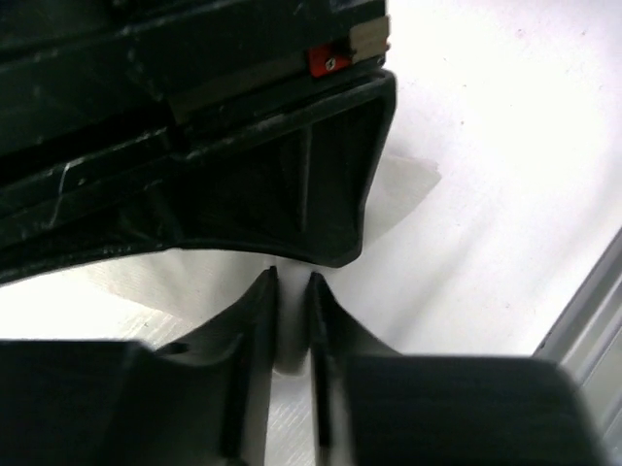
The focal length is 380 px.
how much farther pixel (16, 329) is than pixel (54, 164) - 79mm
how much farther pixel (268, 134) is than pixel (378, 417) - 48mm
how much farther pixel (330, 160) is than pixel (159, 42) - 54mm
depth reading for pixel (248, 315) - 98mm
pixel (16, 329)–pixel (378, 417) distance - 161mm
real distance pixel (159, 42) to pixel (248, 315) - 65mm
